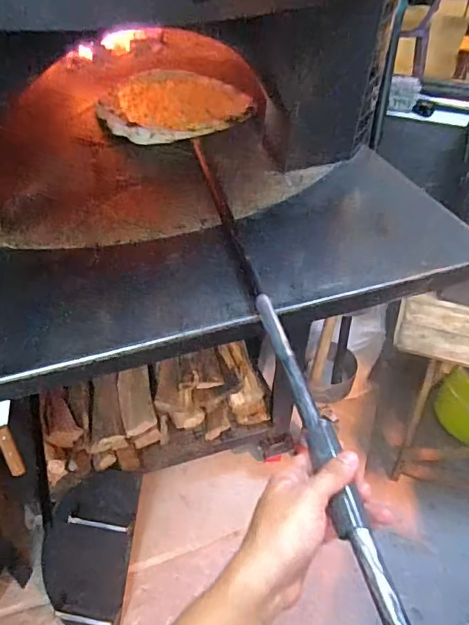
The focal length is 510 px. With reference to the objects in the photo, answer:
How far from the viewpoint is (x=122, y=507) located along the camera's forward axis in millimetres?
1353

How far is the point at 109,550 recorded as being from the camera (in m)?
1.34

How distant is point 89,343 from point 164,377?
2.437 ft

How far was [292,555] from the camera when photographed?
36.6 centimetres

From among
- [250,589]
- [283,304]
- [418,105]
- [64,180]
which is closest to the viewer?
[250,589]

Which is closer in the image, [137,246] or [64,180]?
[137,246]

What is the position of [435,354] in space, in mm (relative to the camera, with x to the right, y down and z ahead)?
(484, 103, 1267)

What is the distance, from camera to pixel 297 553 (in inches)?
14.50

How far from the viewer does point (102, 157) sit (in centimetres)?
86.9

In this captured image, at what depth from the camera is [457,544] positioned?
1.52 meters

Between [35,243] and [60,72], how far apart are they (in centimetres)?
59.8

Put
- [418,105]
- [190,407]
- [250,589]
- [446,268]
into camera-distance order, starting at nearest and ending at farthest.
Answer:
[250,589]
[446,268]
[190,407]
[418,105]

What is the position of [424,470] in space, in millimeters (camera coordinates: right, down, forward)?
(611, 516, 1675)

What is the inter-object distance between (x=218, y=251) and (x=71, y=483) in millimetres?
896

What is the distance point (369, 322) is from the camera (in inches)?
66.08

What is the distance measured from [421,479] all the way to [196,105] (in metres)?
1.34

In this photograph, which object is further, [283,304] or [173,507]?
[173,507]

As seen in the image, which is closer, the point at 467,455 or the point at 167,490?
the point at 167,490

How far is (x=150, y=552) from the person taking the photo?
1471 millimetres

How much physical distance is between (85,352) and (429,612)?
134.4cm

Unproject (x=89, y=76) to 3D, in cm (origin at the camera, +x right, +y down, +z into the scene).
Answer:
(-31.3, -50.4, 110.0)

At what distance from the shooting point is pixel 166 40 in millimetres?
1290

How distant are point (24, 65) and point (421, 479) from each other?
5.238 feet
